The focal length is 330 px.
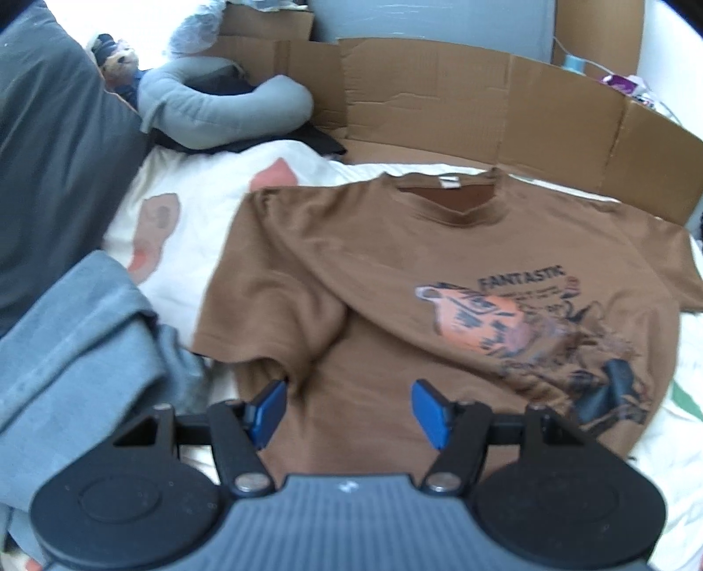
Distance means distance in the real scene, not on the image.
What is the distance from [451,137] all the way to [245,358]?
0.476 metres

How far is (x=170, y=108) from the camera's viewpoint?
331 mm

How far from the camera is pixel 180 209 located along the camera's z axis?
1.161 feet

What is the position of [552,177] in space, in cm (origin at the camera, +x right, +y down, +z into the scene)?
(33.6, -21.8, 43.7)

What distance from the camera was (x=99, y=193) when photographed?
0.331 meters

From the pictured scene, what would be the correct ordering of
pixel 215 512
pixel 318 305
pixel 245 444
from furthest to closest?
pixel 318 305
pixel 245 444
pixel 215 512

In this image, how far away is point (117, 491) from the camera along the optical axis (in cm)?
4.6

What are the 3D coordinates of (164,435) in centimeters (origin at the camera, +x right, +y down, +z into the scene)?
(-5.0, 3.4, 7.3)

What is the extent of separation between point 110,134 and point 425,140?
49.8 centimetres

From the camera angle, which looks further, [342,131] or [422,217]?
[342,131]

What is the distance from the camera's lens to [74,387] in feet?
0.597

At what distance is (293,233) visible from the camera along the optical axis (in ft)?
1.059

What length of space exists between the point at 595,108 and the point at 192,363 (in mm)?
600

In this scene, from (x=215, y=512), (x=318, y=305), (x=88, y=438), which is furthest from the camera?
(x=318, y=305)

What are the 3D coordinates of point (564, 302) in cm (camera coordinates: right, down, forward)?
(22.2, -0.7, 28.9)

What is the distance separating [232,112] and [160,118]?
10.2 centimetres

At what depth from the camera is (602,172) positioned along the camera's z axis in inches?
15.06

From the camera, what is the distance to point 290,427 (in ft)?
0.770

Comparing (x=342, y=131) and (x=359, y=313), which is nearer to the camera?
(x=359, y=313)

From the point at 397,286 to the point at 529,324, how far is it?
0.119 metres

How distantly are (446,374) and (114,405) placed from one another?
242 mm

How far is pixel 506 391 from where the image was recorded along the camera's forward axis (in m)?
0.197

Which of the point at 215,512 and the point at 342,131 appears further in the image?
the point at 342,131
